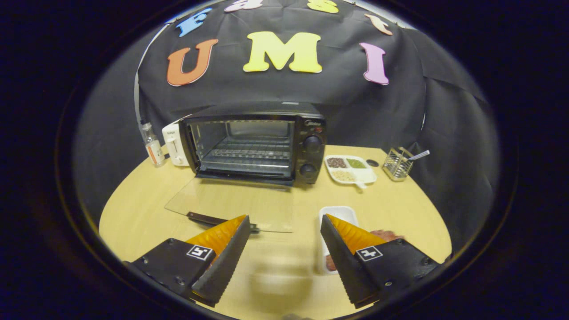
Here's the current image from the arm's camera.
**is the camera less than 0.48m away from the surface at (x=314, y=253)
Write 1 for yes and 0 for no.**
1

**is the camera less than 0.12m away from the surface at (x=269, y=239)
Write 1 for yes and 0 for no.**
0

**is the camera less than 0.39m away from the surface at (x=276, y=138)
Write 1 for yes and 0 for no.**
0

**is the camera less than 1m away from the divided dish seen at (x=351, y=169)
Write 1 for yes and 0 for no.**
1

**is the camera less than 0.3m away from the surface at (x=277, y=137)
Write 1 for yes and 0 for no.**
0

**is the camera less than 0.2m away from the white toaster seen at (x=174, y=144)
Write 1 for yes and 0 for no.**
0

